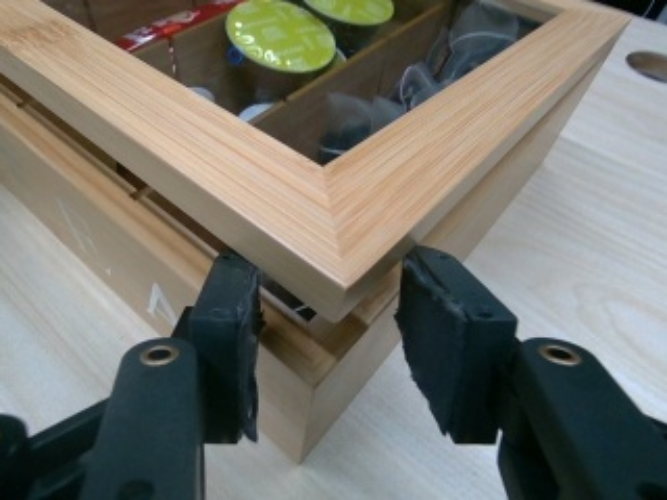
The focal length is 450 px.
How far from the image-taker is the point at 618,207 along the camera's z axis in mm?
268

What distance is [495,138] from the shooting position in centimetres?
12.1

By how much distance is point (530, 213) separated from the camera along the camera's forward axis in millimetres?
257

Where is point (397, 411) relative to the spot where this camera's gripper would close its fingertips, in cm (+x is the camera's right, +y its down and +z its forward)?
(2.6, 5.6, 6.6)

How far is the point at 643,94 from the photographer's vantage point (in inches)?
13.78

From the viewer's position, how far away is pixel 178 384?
58mm

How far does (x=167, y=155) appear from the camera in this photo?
0.09 metres

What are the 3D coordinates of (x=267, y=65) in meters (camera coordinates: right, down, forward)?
(-0.030, -0.082, 0.200)

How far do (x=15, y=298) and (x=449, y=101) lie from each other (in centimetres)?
19.4

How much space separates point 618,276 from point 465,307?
20.1cm

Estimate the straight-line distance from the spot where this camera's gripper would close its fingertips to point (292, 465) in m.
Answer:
0.09

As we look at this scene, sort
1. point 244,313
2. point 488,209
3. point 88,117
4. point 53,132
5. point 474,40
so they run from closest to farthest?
1. point 244,313
2. point 88,117
3. point 53,132
4. point 488,209
5. point 474,40

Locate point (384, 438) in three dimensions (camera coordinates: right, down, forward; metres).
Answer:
(0.019, 0.071, 0.172)

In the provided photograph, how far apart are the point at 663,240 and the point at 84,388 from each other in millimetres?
291

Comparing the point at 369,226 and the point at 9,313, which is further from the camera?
the point at 9,313

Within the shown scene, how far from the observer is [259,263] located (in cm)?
8.9

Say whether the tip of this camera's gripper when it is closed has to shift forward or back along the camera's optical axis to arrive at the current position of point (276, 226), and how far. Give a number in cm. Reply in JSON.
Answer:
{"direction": "back", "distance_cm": 3.0}

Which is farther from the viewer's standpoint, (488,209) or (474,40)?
(474,40)

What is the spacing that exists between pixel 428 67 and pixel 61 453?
0.23 m

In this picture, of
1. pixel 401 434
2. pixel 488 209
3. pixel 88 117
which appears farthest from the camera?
pixel 488 209

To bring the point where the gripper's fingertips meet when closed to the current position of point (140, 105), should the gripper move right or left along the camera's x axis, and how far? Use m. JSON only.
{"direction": "left", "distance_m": 0.042}

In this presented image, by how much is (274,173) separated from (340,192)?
0.046ft

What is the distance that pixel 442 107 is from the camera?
131 millimetres

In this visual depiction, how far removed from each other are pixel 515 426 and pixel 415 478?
0.11 meters

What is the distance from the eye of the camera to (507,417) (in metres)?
0.07

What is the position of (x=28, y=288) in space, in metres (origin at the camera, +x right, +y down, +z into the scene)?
(-0.138, 0.017, 0.192)

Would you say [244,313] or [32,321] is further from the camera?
[32,321]
